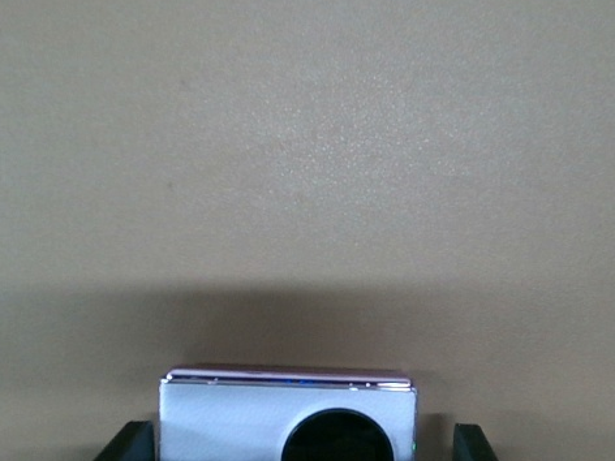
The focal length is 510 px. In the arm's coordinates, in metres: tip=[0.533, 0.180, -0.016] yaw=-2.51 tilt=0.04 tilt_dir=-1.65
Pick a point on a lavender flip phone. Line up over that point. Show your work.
Lavender flip phone: pixel (288, 460)
Going straight down, the gripper lands at: (305, 434)
Gap right in the image ~ -0.004 m
Gap up in the image ~ 0.002 m
Image right, in the arm's axes = (cos(yaw), sin(yaw)) = (cos(-2.51), sin(-2.51)) = (-0.807, -0.590)
Image up, in the arm's axes = (-sin(yaw), cos(yaw)) = (0.590, -0.807)
Move = gap right * image right + gap up * image up = -0.004 * (-0.807, -0.590) + 0.002 * (0.590, -0.807) = (0.004, 0.001) m
New position = tip + move = (0.533, 0.180) + (0.004, 0.001) = (0.537, 0.181) m
Distance to move = sqrt(0.004**2 + 0.001**2) = 0.004 m
Lined up before the move (within 0.02 m)? 0.004 < 0.02, so yes
